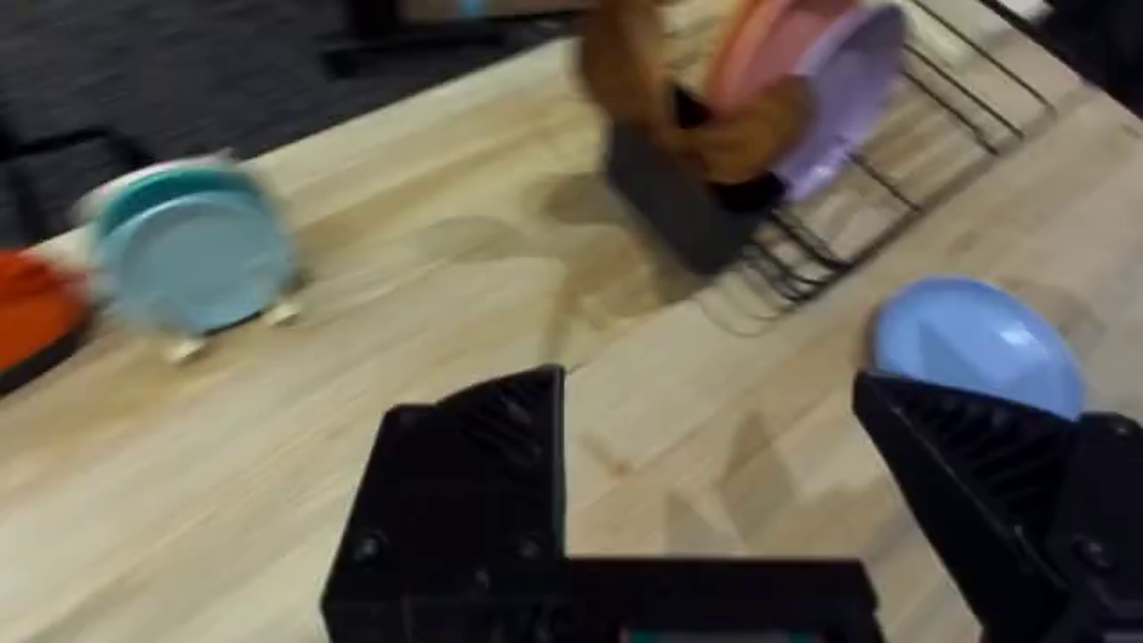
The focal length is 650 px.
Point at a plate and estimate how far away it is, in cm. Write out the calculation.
Pixel: (974, 340)
Endpoints: (875, 312), (1080, 363)
Apparent size = sqrt((1080 - 875)^2 + (363 - 312)^2) = 211 px
Physical size ≈ 17.8 cm
Distance = focal length * physical size / apparent size = 650 * 17.8 / 211 = 54.8 cm
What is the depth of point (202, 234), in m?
0.421
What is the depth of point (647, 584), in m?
0.103
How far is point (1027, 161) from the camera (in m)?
0.690
